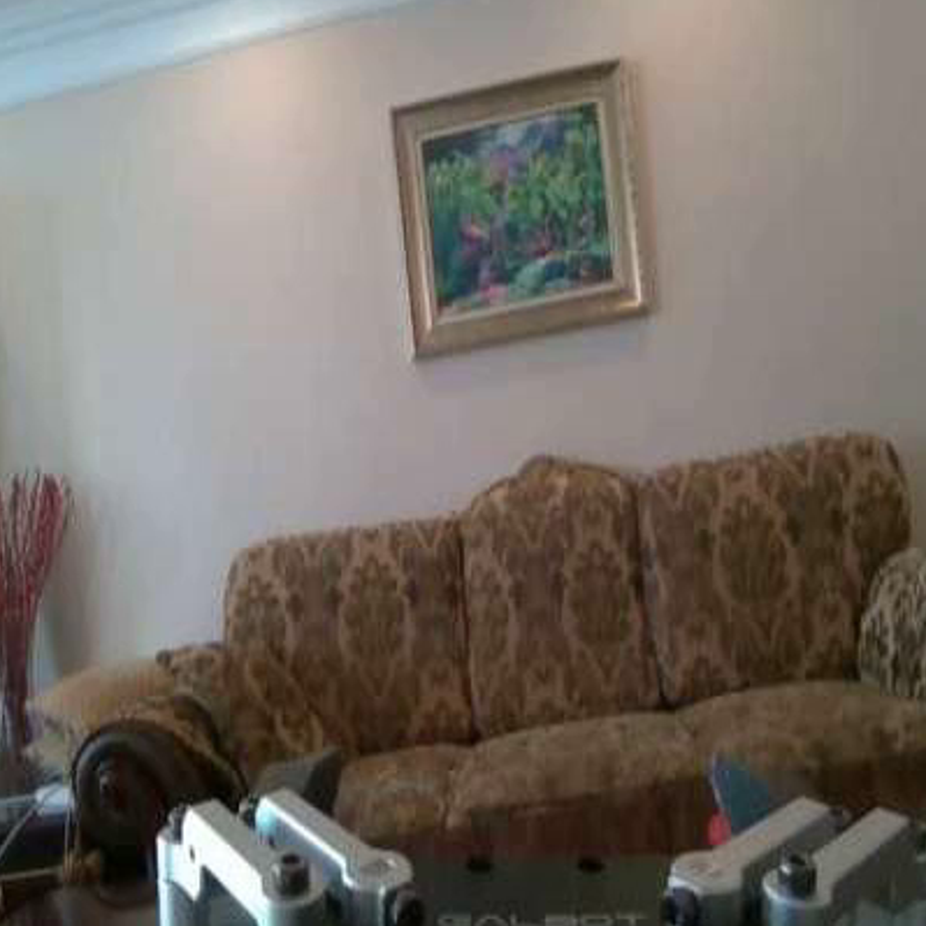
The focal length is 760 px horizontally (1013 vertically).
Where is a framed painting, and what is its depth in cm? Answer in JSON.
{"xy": [514, 172], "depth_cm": 255.4}
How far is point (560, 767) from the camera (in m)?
1.616
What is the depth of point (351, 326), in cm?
261.1
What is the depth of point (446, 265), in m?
2.576
